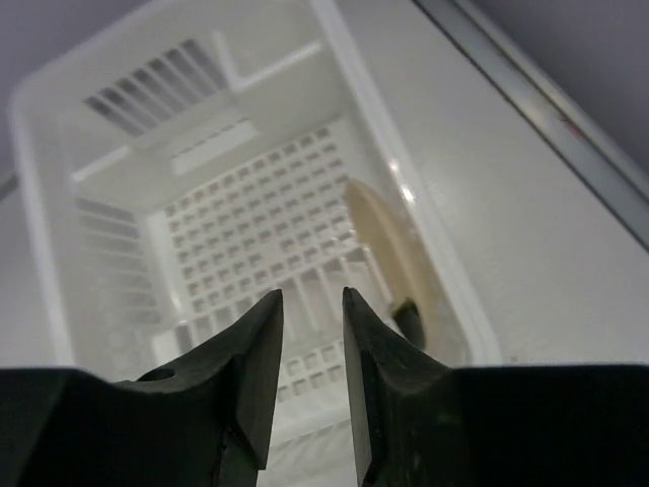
Q1. which one closer to camera, pixel 386,49 or pixel 235,69? Reply in plain English.
A1. Pixel 235,69 is nearer.

Q2. Please give distance of pixel 193,155 from pixel 111,356. Give it in centimetres. Reply in plain English.
A2. 21.7 centimetres or so.

Q3. Of the two, pixel 193,155 and pixel 111,356, which is closest to the camera? Reply in plain English.
A3. pixel 111,356

Q4. Does pixel 24,207 or pixel 445,343 sit farther from the camera? Reply in plain English.
A4. That would be pixel 24,207.

Q5. How far does pixel 125,155 lie from the point of view of this shot in centimetres? Reply in plain English.
A5. Roughly 38.8 centimetres.

